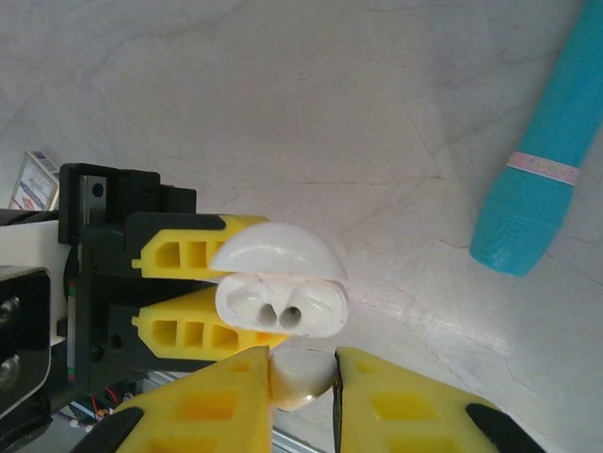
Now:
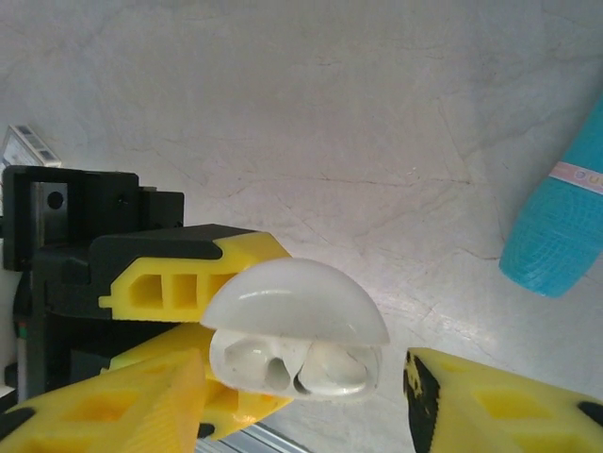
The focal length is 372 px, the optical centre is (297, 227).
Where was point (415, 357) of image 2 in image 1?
on the gripper
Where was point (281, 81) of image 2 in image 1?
[265, 96]
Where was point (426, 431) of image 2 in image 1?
on the gripper
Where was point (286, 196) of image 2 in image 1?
[276, 201]
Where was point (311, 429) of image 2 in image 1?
[312, 424]
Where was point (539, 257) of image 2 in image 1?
[500, 239]
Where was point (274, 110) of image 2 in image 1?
[261, 123]
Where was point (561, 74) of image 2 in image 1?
[510, 74]
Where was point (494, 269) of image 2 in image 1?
[468, 256]
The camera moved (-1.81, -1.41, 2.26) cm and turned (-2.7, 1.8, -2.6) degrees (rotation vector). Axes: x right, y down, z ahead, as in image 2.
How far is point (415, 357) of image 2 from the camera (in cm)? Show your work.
In image 1: it moves with the camera, so can't triangulate
Estimated depth ≈ 8.3 cm
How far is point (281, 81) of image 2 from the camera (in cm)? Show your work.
In image 1: (265, 96)
Lens distortion: small
Without the rotation = (265, 96) rotated by (2.7, -1.8, 2.6) degrees = (259, 74)
Shift in x = 259 − 281 = -22 px
Pixels from centre = 259 − 297 = -38 px
Depth = (focal length × move right − pixels from centre × move ahead) ÷ shift = (372 × (-1.81) − (-38) × 2.26) ÷ (-22) = (-673.32 − (-85.88)) ÷ (-22) = -587.44 ÷ (-22) = 26.7 cm
